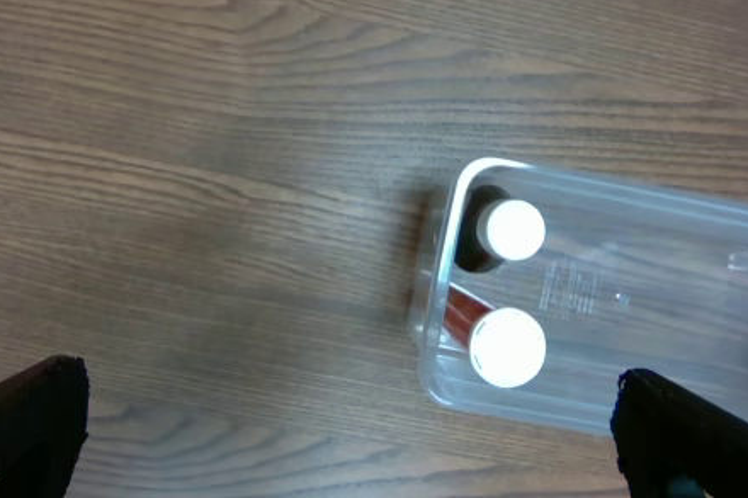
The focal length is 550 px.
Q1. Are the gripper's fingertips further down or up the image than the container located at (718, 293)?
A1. down

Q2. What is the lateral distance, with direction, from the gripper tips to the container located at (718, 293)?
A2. 0.269 m right

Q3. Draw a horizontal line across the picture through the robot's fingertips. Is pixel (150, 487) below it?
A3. yes

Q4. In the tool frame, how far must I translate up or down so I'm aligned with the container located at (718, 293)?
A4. 0.169 m down

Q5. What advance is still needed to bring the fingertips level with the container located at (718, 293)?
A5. 0.256 m

